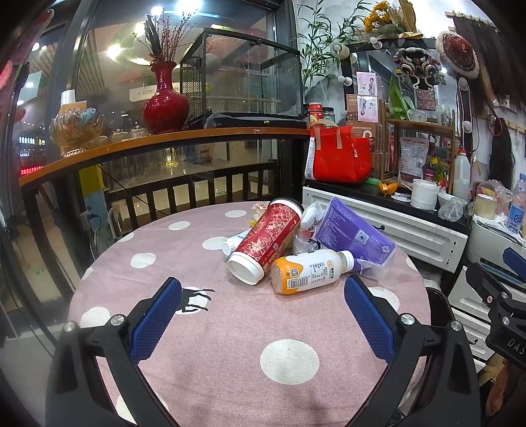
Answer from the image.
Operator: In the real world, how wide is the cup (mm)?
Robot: 68 mm
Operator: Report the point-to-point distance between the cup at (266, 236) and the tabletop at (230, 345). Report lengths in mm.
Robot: 182 mm
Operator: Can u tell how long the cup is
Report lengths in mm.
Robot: 177 mm
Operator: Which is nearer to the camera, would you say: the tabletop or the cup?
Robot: the tabletop
